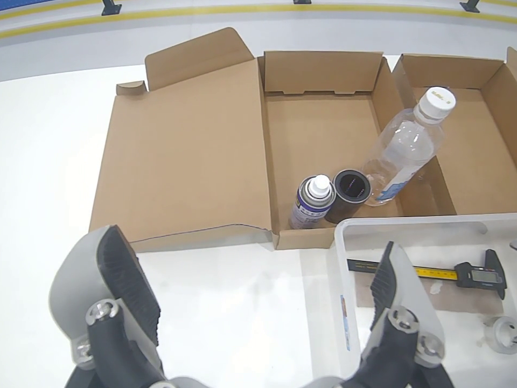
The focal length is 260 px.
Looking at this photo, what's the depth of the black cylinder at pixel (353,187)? About 34.4 centimetres.
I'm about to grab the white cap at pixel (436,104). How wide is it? About 2.9 centimetres.
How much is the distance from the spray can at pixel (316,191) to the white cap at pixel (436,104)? About 13.8 centimetres.
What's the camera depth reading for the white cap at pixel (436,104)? About 23.5 centimetres.
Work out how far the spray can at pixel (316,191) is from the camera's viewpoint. About 29.0 centimetres.
